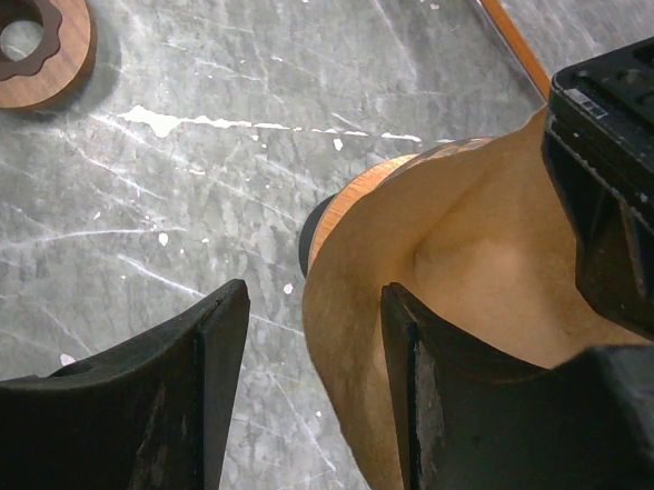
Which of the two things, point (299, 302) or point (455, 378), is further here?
point (299, 302)

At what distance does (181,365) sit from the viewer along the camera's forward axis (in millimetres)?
89

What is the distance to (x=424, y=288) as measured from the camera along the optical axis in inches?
6.66

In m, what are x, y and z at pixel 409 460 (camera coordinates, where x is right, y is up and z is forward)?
(0.020, -0.052, 0.106)

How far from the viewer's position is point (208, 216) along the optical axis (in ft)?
1.019

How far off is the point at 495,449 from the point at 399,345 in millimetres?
60

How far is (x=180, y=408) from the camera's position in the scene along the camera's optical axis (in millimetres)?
88

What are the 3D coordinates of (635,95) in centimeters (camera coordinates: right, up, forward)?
(5.0, 2.5, 7.0)

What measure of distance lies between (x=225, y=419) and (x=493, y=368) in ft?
0.267

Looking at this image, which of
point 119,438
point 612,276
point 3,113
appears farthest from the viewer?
point 3,113

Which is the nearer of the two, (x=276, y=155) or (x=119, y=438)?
(x=119, y=438)

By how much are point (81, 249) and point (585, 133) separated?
1.023 ft

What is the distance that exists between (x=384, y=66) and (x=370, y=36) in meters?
0.024

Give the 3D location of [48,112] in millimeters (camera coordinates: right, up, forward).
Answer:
(-188, 89, 292)

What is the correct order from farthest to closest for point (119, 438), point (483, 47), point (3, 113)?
point (483, 47)
point (3, 113)
point (119, 438)

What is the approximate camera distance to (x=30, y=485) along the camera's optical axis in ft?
0.164

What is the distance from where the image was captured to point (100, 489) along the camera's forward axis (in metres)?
0.063

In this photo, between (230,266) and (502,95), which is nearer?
(230,266)

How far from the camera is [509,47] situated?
1.040 ft

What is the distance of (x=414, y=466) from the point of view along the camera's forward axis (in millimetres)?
101

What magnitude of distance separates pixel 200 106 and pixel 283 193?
0.276ft

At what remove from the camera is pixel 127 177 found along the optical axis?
30.2cm

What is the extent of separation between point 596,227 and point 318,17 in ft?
0.898
